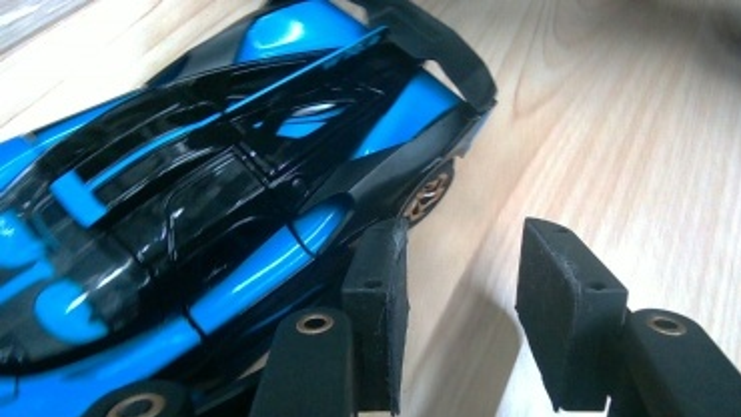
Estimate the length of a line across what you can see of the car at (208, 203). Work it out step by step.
Actual size: about 5.2 cm
Endpoints: (146, 85), (271, 323)
Apparent size = sqrt((271 - 146)^2 + (323 - 85)^2) = 269 px
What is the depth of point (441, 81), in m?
0.096
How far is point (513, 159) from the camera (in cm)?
13.8
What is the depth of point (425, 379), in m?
0.103
